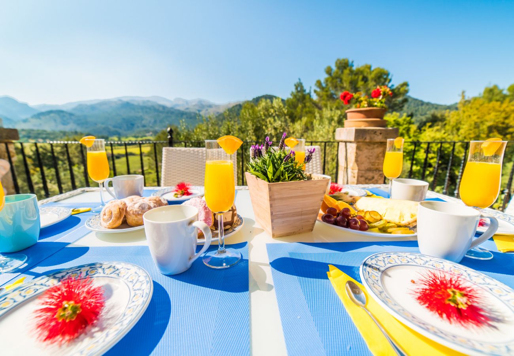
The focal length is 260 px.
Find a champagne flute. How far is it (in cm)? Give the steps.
Location: (219, 199)
Endpoints: (215, 140), (222, 267)
Apparent size = sqrt((222 - 215)^2 + (267 - 140)^2) = 127 px
Physical size ≈ 22.3 cm
Distance = focal length * physical size / apparent size = 260 * 22.3 / 127 = 45.7 cm
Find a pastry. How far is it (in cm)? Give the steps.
Location: (141, 209)
Endpoints: (126, 218), (159, 197)
Apparent size = sqrt((159 - 126)^2 + (218 - 197)^2) = 39 px
Physical size ≈ 7.7 cm
Distance = focal length * physical size / apparent size = 260 * 7.7 / 39 = 51.3 cm
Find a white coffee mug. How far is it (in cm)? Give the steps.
Location: (450, 229)
Endpoints: (417, 227), (495, 230)
Apparent size = sqrt((495 - 417)^2 + (230 - 227)^2) = 78 px
Physical size ≈ 11.6 cm
Distance = focal length * physical size / apparent size = 260 * 11.6 / 78 = 38.7 cm
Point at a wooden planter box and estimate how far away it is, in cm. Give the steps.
Location: (287, 203)
Endpoints: (252, 205), (320, 203)
Apparent size = sqrt((320 - 252)^2 + (205 - 203)^2) = 68 px
Physical size ≈ 12.7 cm
Distance = focal length * physical size / apparent size = 260 * 12.7 / 68 = 48.6 cm
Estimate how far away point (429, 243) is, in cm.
39.5
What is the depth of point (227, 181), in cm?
44.9
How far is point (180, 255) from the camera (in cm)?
37.2
